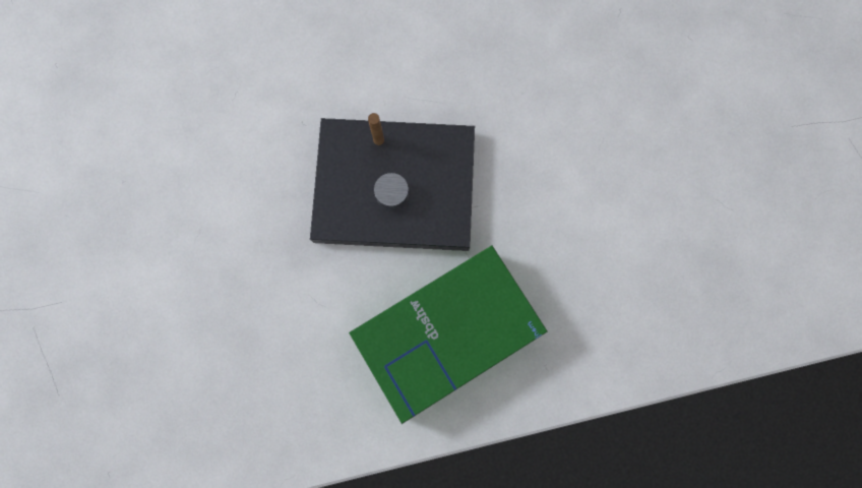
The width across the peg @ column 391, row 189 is 2 cm.
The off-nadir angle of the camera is 10 degrees.
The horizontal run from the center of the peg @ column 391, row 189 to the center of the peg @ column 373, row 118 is 4 cm.
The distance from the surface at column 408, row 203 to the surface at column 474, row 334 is 10 cm.
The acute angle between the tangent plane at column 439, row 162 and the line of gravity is 90 degrees.
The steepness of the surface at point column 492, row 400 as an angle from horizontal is 0 degrees.
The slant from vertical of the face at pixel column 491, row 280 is 90 degrees.
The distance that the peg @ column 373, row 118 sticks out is 4 cm.
